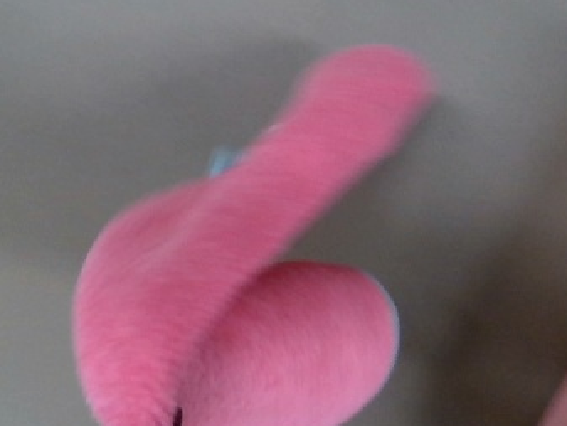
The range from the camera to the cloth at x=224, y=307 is 17.3 cm.
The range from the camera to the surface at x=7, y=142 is 33.6 cm.
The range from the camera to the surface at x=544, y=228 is 32.7 cm.
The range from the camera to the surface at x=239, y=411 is 17.4 cm.
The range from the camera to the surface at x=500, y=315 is 33.9 cm.
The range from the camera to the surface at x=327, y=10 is 31.0 cm.
